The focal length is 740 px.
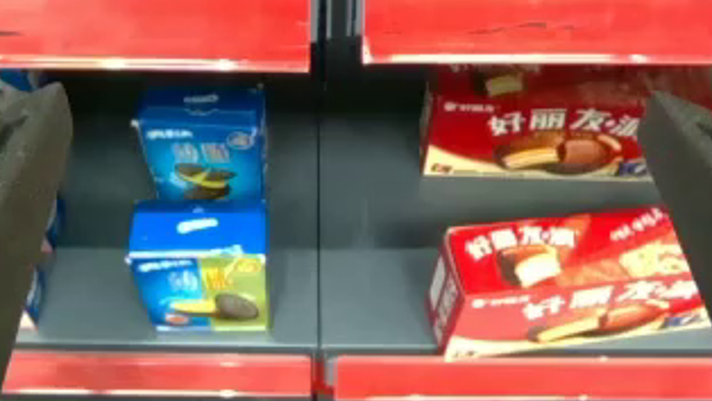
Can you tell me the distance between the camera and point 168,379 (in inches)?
23.08

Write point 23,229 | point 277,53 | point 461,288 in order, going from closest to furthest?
point 23,229, point 277,53, point 461,288

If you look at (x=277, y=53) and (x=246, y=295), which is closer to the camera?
(x=277, y=53)

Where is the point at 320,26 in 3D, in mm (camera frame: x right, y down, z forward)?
(-14, -67, 280)

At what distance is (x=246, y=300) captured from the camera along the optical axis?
546 millimetres

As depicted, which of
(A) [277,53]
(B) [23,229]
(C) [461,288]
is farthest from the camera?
(C) [461,288]

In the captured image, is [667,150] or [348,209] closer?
[667,150]

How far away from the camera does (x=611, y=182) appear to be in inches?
26.21

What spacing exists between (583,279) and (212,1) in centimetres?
35.2

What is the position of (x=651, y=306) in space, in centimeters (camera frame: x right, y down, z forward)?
(21.7, 7.7, 56.9)

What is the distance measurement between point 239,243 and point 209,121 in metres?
0.105

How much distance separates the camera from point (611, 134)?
631 millimetres

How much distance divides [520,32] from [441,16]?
0.031 meters

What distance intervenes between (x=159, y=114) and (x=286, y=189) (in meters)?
0.147

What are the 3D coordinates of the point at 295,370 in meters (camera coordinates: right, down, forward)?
(-0.048, 0.132, 0.590)

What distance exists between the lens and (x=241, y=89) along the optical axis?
1.863 ft

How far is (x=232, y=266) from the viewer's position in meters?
0.505

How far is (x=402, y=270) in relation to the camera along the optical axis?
618 mm

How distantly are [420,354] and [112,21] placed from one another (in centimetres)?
39.3

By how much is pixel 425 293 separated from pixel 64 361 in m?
0.286

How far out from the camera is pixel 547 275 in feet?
1.692

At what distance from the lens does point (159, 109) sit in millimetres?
548

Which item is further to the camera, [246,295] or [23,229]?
[246,295]
